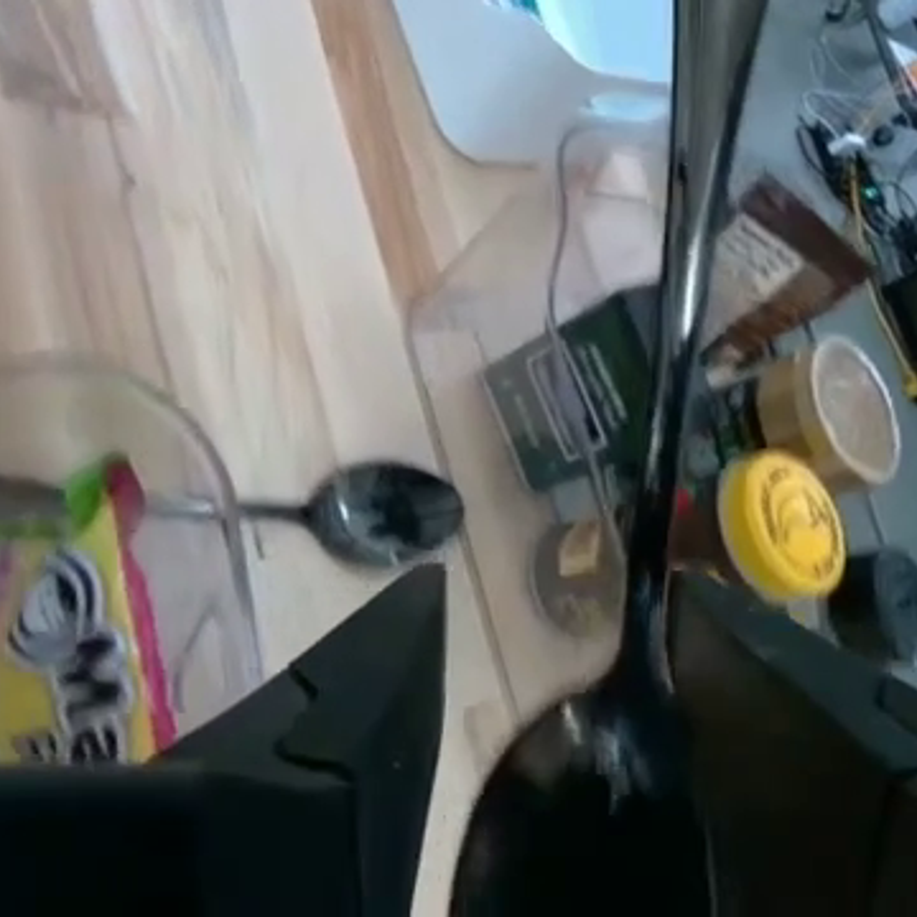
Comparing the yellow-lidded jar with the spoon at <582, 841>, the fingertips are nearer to the spoon.
